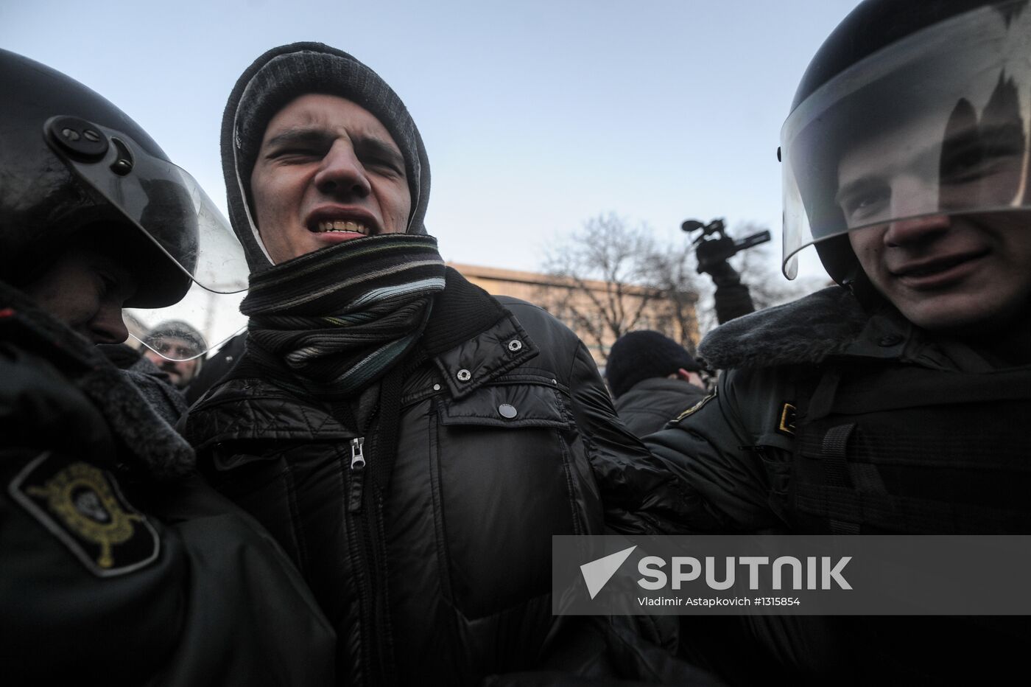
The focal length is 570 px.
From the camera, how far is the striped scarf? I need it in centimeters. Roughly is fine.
approx. 60 cm

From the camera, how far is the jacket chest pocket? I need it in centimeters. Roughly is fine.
approx. 55 cm

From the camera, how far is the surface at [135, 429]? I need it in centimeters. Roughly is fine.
approx. 40 cm

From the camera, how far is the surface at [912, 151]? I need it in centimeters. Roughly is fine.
approx. 50 cm

